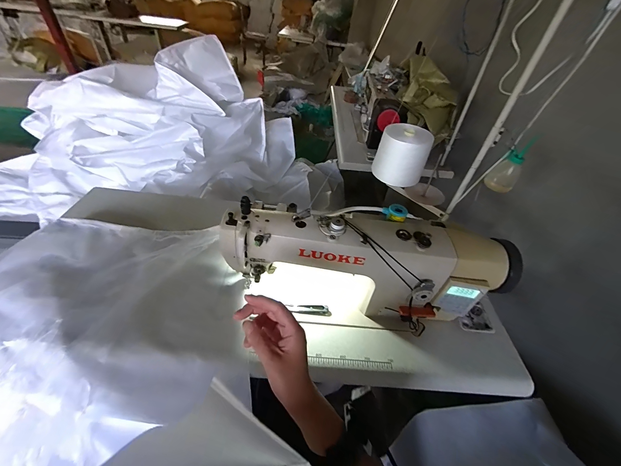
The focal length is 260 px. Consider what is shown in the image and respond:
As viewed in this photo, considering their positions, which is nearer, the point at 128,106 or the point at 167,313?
the point at 167,313

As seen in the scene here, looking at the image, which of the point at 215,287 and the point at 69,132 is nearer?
the point at 215,287

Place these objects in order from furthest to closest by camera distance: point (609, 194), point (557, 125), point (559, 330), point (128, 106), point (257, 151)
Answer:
point (257, 151), point (128, 106), point (557, 125), point (609, 194), point (559, 330)

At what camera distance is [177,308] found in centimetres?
59.1

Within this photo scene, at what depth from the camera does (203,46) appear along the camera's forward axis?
4.314ft

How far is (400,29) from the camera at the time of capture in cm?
219.4

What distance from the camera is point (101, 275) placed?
1.960 feet

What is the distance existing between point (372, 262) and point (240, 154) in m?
1.050

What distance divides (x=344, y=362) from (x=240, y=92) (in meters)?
1.407

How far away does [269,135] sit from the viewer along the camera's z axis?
63.08 inches

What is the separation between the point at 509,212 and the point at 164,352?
1.183 meters

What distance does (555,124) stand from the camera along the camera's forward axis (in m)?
0.982

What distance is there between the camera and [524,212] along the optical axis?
3.018ft

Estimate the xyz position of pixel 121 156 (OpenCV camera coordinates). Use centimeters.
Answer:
(-79.5, -32.0, 110.7)

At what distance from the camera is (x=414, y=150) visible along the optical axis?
2.603 feet

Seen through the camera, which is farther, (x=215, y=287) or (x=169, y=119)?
(x=169, y=119)

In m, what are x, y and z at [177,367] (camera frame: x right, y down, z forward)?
(-0.266, 0.269, 0.528)

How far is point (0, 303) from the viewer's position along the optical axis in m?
0.535

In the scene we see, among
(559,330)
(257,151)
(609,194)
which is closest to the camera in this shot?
(559,330)

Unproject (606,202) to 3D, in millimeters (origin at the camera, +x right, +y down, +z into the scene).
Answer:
(757, -78, 674)

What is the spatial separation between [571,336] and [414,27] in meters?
2.471

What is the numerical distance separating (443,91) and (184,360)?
138.9 cm
